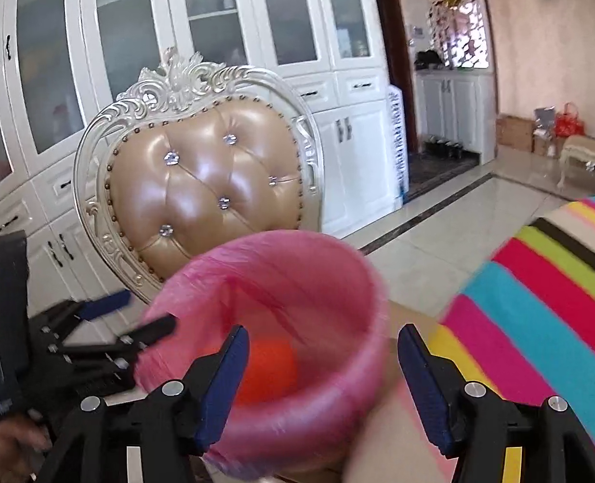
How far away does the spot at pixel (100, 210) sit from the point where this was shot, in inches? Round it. 18 in
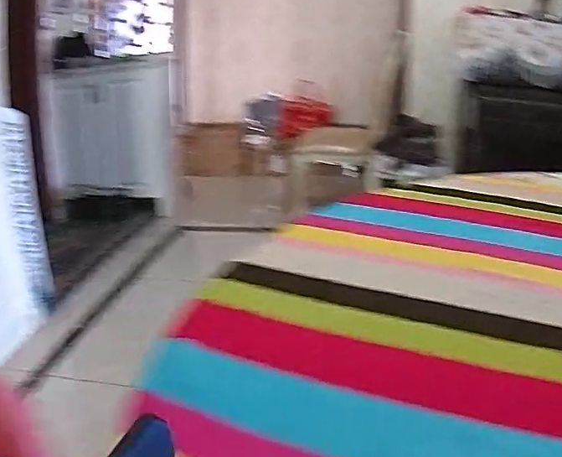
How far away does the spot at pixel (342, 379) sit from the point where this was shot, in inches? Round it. 14 in
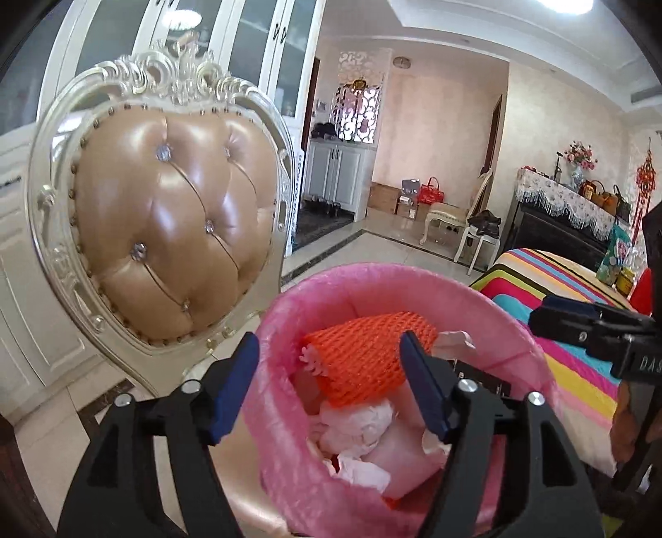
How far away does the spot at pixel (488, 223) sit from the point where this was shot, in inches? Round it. 83 in
